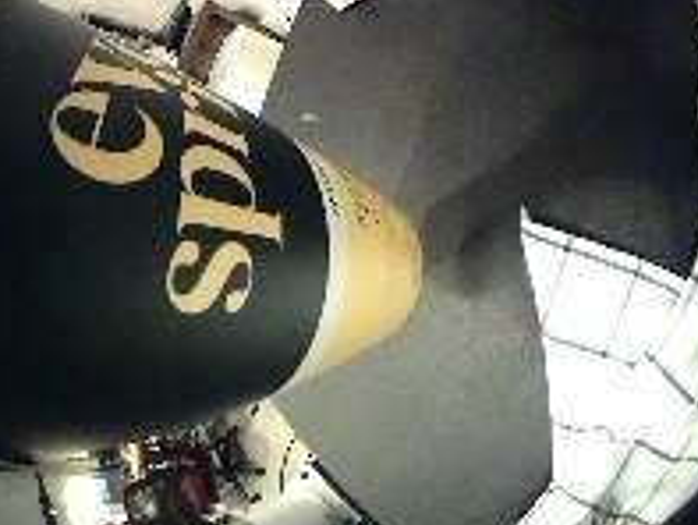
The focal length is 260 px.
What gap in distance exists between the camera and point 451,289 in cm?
22.2

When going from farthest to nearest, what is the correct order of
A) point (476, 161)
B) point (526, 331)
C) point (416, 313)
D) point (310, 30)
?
point (310, 30) > point (416, 313) > point (476, 161) > point (526, 331)

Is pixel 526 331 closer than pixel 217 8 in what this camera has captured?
Yes

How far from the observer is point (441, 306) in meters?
0.226

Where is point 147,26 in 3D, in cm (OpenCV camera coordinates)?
(-114.4, -134.7, 85.9)

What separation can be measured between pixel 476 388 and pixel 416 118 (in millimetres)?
248

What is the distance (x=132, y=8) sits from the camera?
67.3 cm

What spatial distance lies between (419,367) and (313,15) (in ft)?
1.766

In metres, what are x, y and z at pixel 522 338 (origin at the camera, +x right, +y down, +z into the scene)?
(0.132, 0.061, 0.185)

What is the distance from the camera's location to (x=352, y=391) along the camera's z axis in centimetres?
27.6

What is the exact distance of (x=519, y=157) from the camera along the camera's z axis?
185 mm

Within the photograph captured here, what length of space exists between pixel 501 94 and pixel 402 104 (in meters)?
0.102

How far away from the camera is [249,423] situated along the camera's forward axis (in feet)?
5.314

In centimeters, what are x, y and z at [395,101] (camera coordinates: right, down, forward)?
(5.5, -16.9, 25.2)

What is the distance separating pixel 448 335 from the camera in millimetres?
221

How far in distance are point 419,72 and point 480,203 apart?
0.502 feet

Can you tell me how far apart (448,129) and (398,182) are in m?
0.069

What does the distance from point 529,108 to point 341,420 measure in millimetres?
351

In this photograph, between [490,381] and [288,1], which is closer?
[490,381]

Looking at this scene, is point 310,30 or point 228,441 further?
point 228,441

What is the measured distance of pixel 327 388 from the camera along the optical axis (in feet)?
0.975

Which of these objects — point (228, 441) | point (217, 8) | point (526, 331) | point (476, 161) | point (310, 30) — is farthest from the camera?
point (228, 441)

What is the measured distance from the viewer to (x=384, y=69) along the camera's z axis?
0.848 feet
